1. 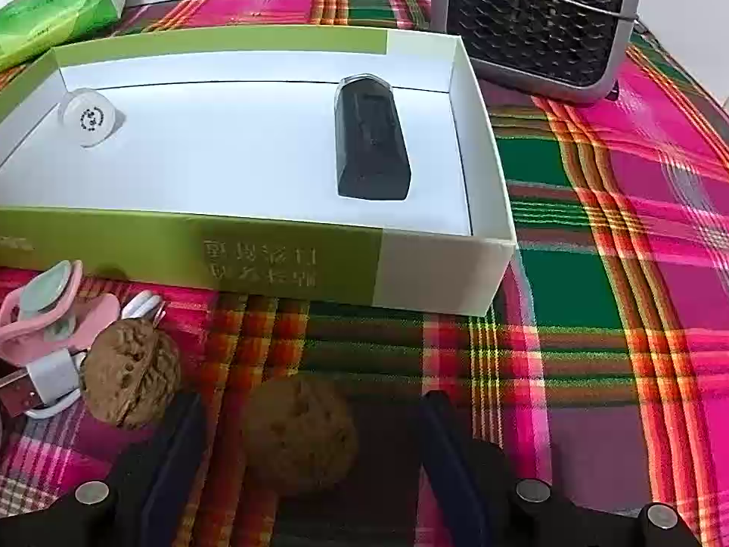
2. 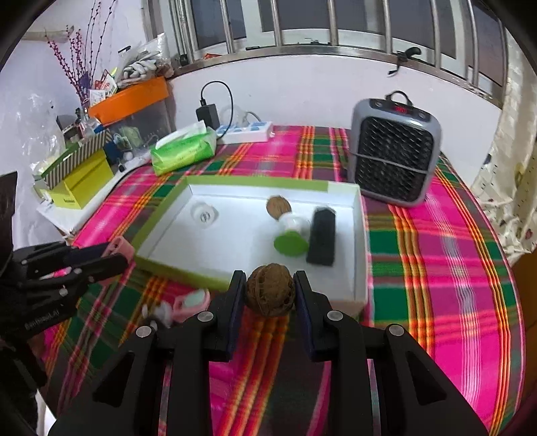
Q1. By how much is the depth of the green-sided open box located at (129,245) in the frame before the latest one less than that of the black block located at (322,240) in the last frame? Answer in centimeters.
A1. 5.4 centimetres.

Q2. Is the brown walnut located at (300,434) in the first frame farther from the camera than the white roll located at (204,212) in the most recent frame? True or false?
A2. False.

